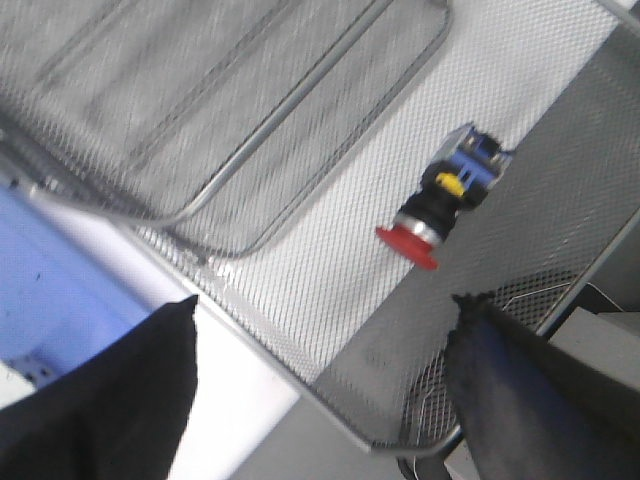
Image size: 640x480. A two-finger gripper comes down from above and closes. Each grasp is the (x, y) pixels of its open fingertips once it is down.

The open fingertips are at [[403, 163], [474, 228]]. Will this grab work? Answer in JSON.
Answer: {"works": true}

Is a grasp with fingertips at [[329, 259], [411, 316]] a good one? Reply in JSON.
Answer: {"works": false, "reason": "misses"}

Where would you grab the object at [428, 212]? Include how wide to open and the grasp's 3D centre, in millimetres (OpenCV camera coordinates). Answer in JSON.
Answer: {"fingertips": [[398, 170], [476, 230]], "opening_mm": 56, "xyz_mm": [67, -10, 282]}

